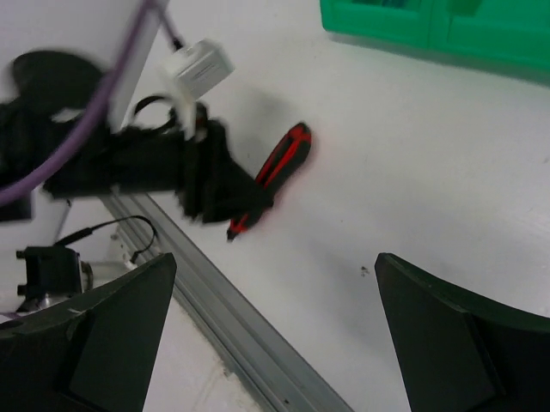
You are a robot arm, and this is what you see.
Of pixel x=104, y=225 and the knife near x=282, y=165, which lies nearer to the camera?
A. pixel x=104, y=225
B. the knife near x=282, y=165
B
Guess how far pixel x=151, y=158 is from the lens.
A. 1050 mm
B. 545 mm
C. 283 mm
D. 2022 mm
C
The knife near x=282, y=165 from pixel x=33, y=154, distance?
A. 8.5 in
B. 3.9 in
A
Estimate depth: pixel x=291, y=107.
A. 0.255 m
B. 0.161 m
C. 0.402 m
C
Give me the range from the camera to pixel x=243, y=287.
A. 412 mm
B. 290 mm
A
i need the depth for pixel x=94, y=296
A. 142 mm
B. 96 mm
B
